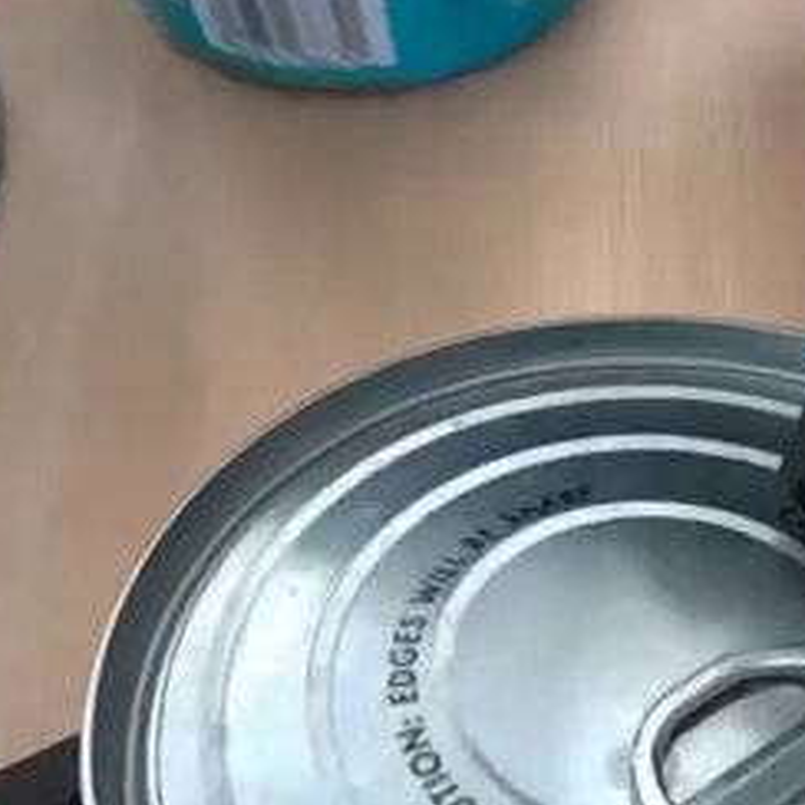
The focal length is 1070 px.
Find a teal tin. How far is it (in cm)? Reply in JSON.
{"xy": [334, 14], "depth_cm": 15.3}
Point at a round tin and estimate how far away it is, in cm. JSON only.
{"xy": [440, 602], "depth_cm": 8.7}
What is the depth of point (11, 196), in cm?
16.7
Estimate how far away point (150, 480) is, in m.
0.15
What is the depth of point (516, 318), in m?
0.15
